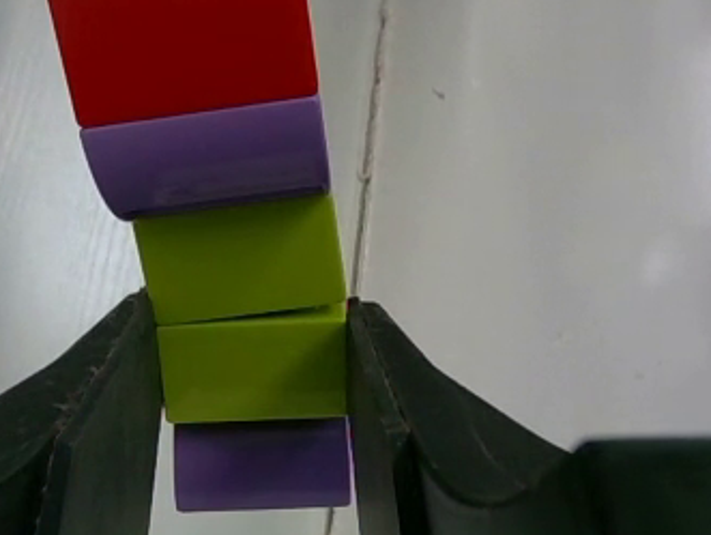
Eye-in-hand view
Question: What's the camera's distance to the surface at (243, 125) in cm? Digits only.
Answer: 10.8

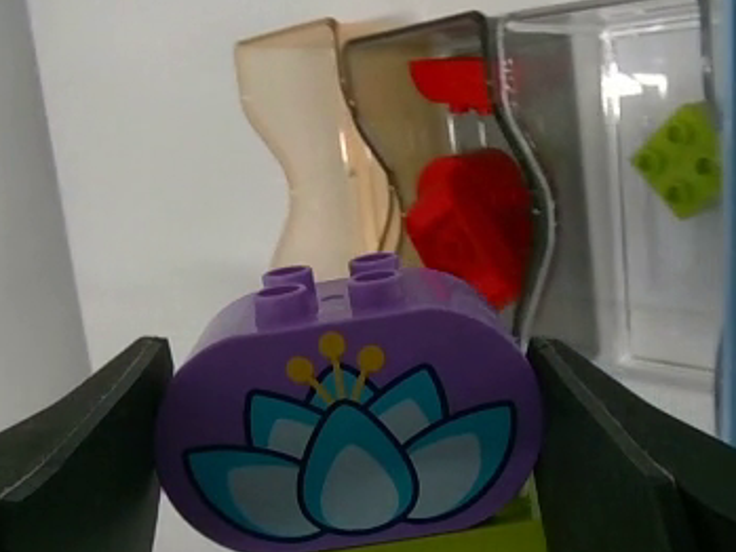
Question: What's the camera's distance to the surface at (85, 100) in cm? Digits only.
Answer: 68.8

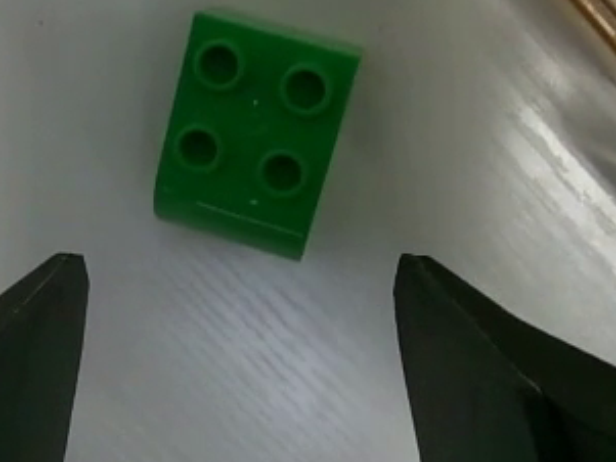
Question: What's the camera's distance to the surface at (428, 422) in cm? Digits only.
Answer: 12.8

